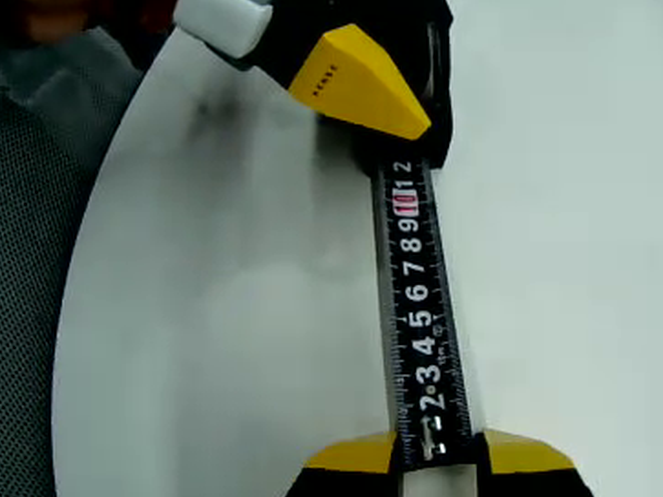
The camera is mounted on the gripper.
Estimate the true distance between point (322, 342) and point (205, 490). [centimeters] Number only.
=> 8.1
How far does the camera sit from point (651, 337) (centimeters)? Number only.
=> 11.1
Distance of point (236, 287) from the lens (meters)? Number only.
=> 0.168
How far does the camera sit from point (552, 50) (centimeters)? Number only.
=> 19.8
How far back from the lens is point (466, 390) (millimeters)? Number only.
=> 125
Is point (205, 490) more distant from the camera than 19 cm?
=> no
